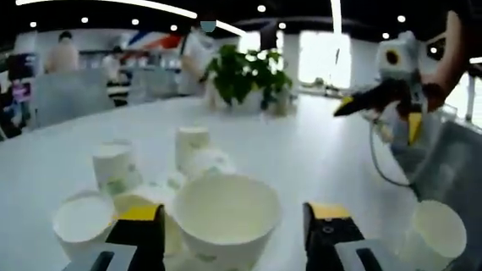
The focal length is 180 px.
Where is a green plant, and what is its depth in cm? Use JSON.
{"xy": [237, 72], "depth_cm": 68.1}
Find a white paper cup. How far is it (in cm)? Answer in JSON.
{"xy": [227, 214], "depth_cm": 10.4}
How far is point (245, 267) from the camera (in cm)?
10.1
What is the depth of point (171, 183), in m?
0.170
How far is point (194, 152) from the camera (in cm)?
24.0
